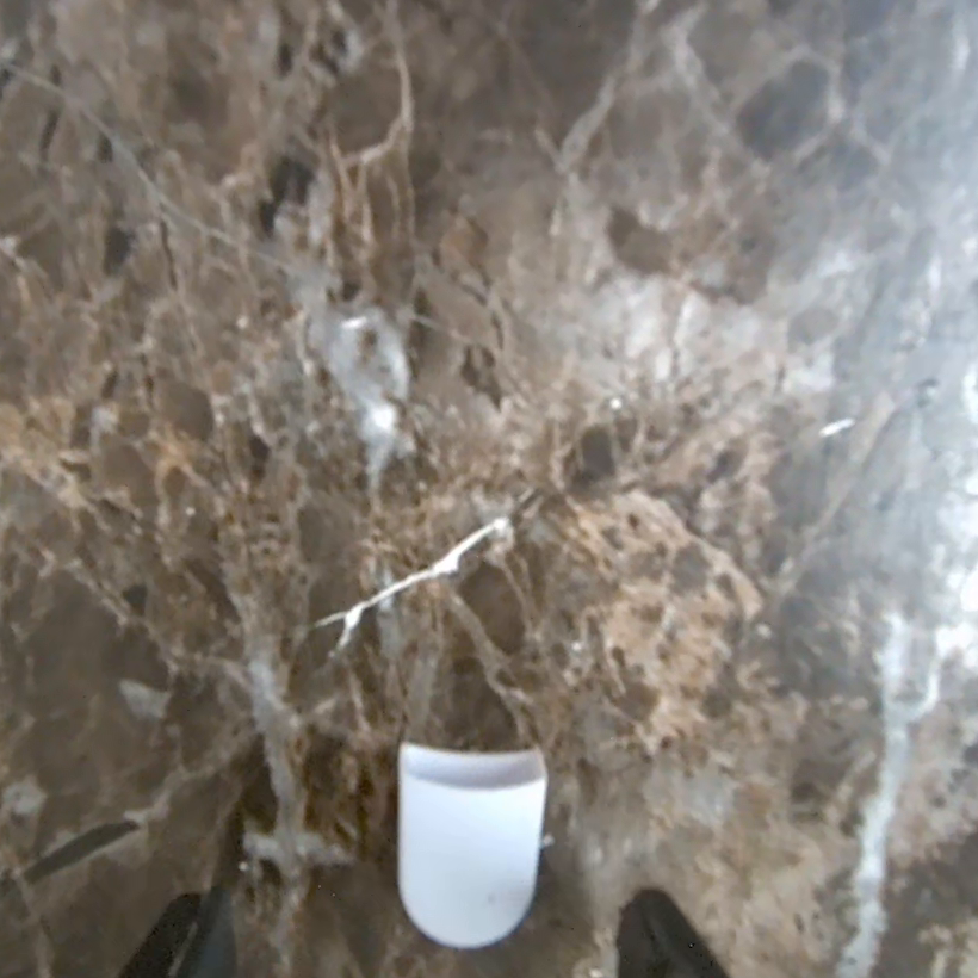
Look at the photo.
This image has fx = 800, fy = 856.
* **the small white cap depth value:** 10 cm.
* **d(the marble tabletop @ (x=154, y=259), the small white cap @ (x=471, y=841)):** 7 cm.
